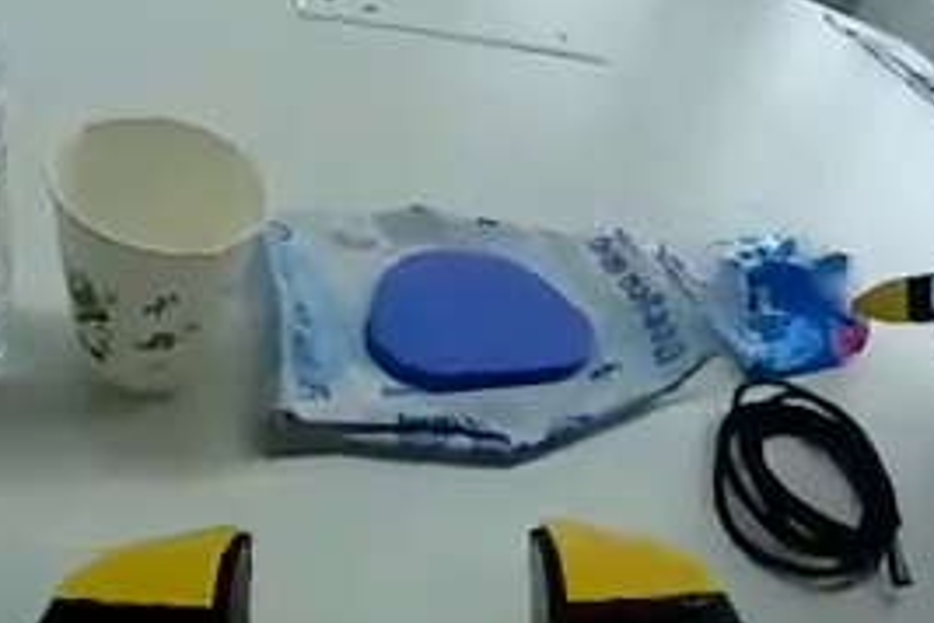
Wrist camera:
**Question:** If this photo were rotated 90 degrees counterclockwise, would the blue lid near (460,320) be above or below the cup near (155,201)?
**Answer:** Above.

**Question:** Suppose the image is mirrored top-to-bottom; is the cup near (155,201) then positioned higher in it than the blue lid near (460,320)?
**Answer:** No.

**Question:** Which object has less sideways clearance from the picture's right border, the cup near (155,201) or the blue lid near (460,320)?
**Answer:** The blue lid.

